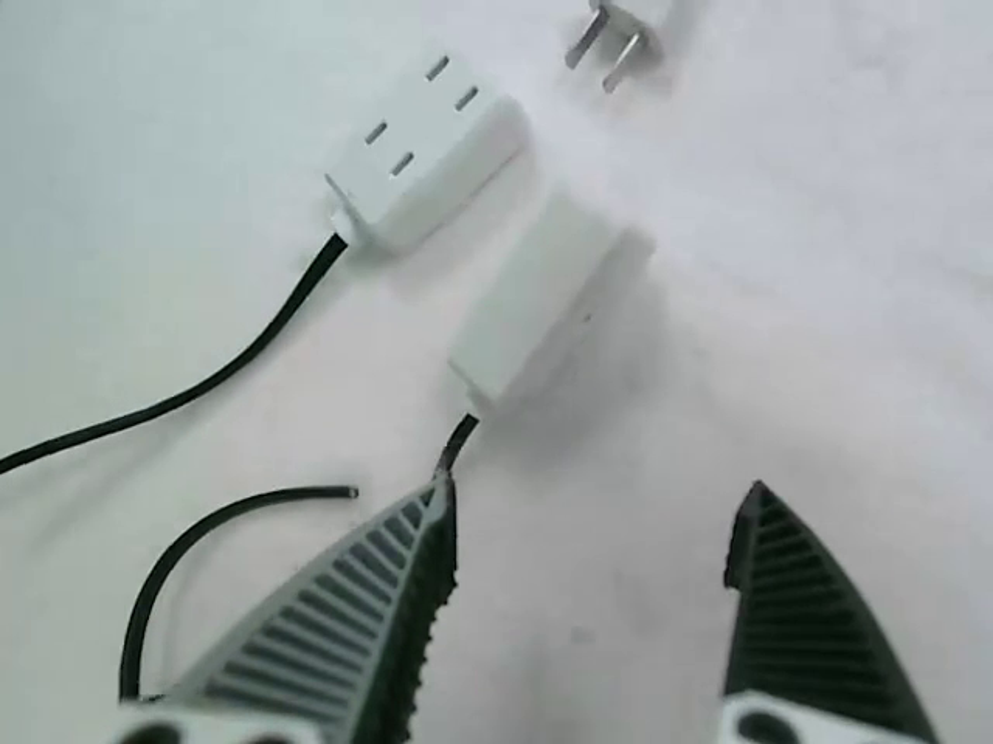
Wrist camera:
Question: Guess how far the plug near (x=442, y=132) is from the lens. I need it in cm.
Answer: 16.2

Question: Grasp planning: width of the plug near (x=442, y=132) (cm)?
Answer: 3.1

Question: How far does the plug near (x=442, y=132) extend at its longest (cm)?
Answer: 5.0

